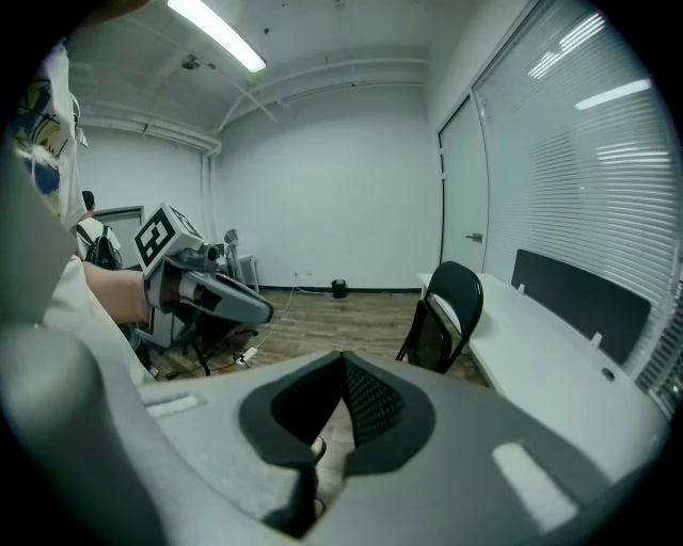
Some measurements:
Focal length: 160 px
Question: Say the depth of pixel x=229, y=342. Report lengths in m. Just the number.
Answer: 1.48

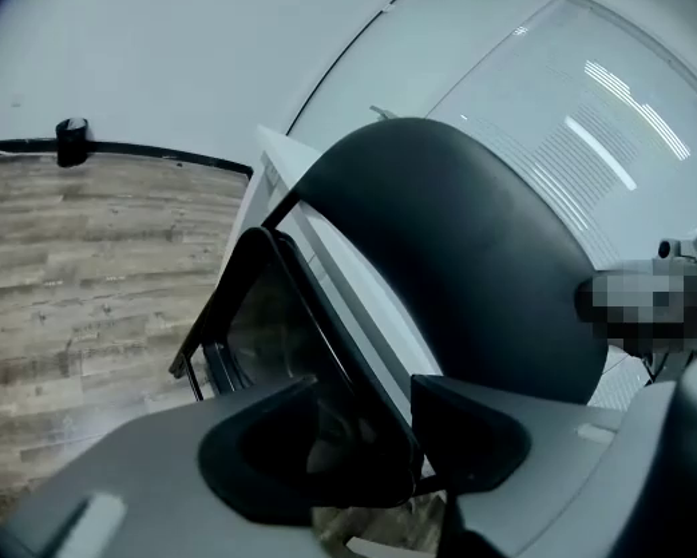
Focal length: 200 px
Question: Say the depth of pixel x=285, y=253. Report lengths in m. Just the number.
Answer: 0.25

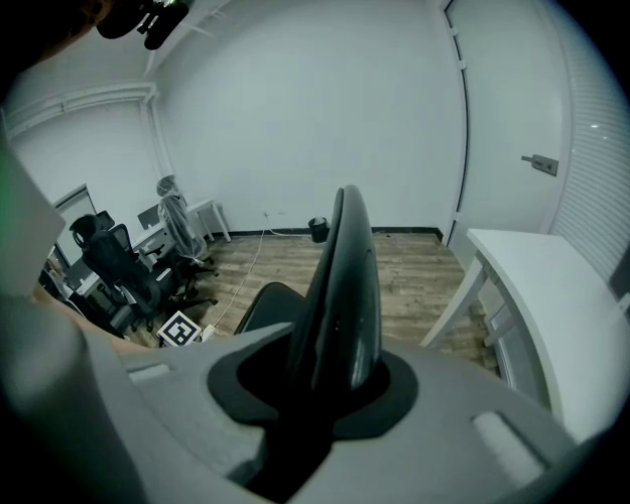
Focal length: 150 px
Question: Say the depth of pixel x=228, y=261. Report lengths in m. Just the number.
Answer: 1.84

